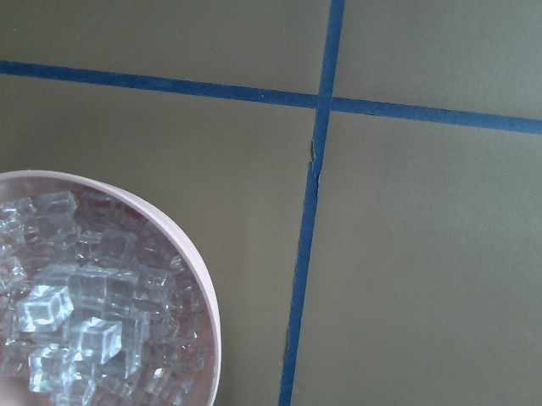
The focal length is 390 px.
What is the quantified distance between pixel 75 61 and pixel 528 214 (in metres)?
0.363

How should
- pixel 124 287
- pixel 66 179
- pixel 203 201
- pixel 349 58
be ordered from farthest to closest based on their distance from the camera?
pixel 203 201 → pixel 349 58 → pixel 124 287 → pixel 66 179

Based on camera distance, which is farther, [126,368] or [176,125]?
[176,125]

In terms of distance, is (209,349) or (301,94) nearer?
(209,349)

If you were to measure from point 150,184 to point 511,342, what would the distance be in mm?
311

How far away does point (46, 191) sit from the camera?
258mm

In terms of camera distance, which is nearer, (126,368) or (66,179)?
(66,179)

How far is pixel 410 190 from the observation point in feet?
0.975

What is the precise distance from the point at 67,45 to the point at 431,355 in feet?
1.227

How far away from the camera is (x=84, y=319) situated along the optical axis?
0.867 ft

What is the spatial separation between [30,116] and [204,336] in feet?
0.717

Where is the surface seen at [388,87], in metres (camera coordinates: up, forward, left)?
(0.085, 0.288, -0.087)

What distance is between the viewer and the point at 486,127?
28.8 cm

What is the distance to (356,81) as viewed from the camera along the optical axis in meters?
0.289

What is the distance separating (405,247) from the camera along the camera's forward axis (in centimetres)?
30.3

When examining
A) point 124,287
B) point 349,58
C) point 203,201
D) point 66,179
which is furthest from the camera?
point 203,201

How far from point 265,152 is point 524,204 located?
199 mm

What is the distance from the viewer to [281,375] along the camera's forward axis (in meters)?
0.323

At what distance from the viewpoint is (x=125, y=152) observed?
307mm

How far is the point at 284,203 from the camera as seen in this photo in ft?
0.999

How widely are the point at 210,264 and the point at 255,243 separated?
0.040 meters

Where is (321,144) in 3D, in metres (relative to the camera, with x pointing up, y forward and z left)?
(0.044, 0.297, -0.038)

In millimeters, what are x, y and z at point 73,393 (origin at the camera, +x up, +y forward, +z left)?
(-135, 277, 140)
